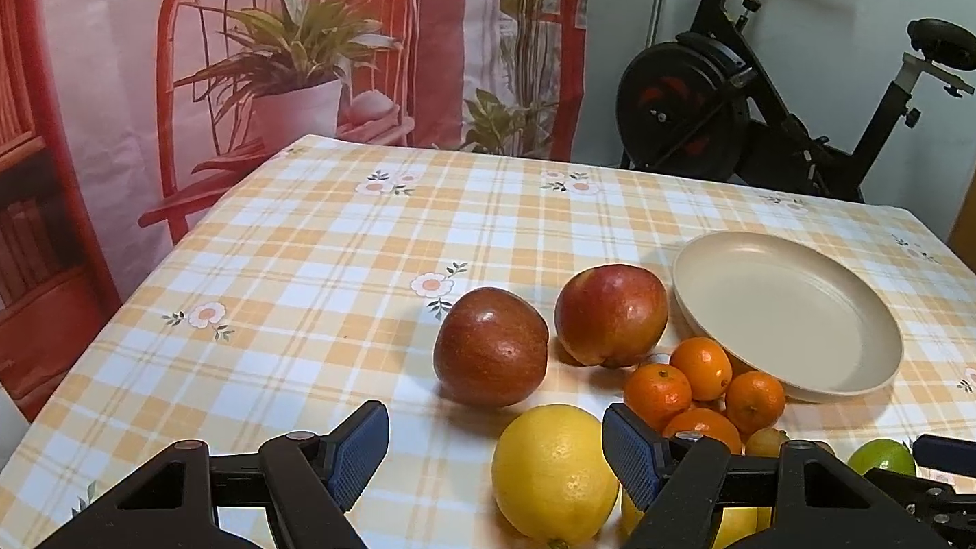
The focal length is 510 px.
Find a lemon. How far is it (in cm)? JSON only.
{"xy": [555, 486], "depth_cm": 18.8}
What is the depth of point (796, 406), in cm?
27.9
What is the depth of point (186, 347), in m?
0.296
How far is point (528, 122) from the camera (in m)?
1.023
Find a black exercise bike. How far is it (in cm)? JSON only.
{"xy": [684, 122], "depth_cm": 137.4}
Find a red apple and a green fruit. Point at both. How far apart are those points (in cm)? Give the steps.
Red apple: pixel (612, 310), depth ≈ 27.8 cm
Green fruit: pixel (879, 453), depth ≈ 19.7 cm
Difference in the image plane ≈ 15.1 cm
Depth difference = 27.8 - 19.7 = 8.1 cm
Straight-line distance = √(difference in the image plane² + depth difference²) = √(15.1² + 8.1²) = 17.1 cm
